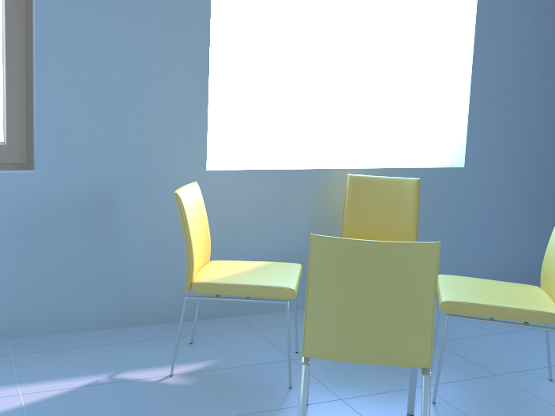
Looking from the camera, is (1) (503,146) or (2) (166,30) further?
(1) (503,146)

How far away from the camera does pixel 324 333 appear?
199 cm

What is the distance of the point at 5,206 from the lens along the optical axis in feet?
9.30

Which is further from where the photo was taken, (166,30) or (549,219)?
(549,219)

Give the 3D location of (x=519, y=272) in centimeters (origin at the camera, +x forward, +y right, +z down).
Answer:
(413, 139, 37)

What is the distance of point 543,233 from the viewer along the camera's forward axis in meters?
4.16

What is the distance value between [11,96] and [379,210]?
1.73 metres

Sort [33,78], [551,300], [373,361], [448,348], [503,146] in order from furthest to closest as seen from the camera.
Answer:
[503,146], [448,348], [33,78], [551,300], [373,361]

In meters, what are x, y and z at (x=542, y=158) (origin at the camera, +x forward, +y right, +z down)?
(4.07, 1.50, -0.28)

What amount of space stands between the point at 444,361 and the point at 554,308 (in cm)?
61

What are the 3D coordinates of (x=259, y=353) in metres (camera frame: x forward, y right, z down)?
(2.93, -0.08, 0.60)

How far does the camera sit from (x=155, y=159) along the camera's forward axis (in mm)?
3081

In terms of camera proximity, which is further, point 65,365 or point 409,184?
point 409,184

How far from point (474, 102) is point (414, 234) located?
36.8 inches

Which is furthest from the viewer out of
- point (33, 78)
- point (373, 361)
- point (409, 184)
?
point (409, 184)

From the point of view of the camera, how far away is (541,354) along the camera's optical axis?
3.10 metres

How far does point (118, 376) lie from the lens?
2.62 metres

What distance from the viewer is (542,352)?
3.12 meters

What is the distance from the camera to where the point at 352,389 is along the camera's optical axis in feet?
8.61

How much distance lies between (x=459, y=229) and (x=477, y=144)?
1.54 ft

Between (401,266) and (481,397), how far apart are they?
99 centimetres

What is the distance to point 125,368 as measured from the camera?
8.85ft

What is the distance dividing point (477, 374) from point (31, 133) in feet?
6.79
